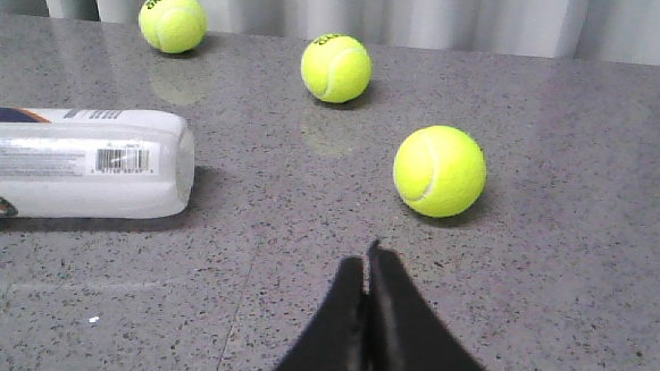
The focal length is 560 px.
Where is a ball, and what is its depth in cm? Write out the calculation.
Pixel: (439, 169)
Edges: (393, 171), (486, 171)
Span in the image = 486 - 393 = 93 px
Real span ≈ 6.6 cm
Depth = focal length * real span / span in the image = 560 * 6.6 / 93 = 39.7 cm
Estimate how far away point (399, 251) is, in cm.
38.1
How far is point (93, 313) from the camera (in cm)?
32.7
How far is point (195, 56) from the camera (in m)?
0.62
